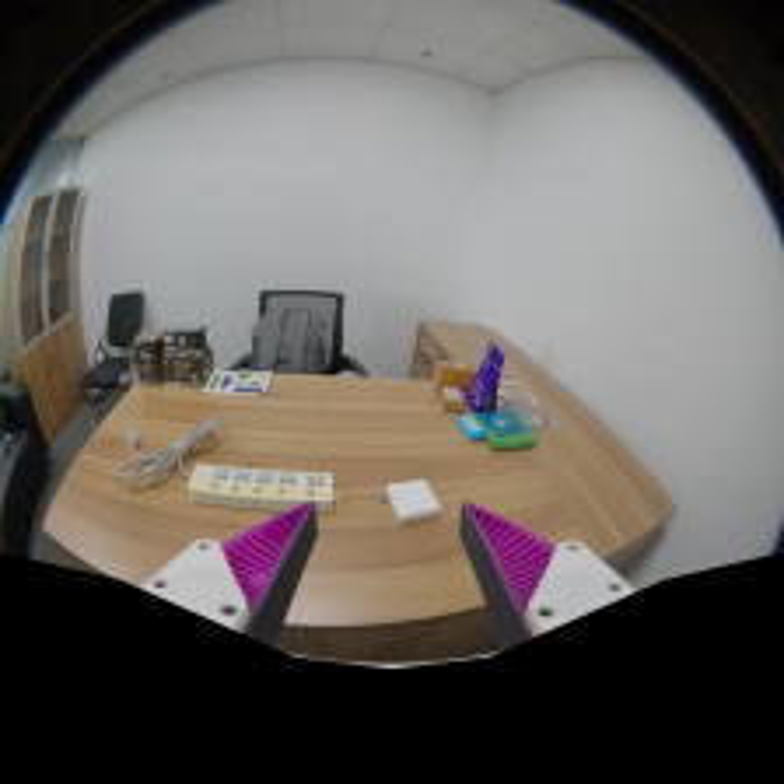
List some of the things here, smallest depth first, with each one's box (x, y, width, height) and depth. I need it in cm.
1. white power strip: [189, 466, 147, 45], 43.7 cm
2. white square box: [385, 480, 56, 45], 50.6 cm
3. brown cardboard box: [133, 332, 28, 53], 65.4 cm
4. black box: [164, 326, 42, 24], 68.6 cm
5. brown cardboard box: [161, 346, 53, 39], 71.0 cm
6. green packet: [472, 410, 67, 42], 73.6 cm
7. blue packet: [455, 416, 31, 25], 75.9 cm
8. purple snack bag: [466, 343, 38, 70], 83.7 cm
9. brown cardboard box: [434, 360, 46, 36], 93.9 cm
10. gray backpack: [252, 308, 74, 66], 123.7 cm
11. black office chair: [228, 290, 140, 88], 138.4 cm
12. wooden cabinet: [410, 322, 42, 56], 152.6 cm

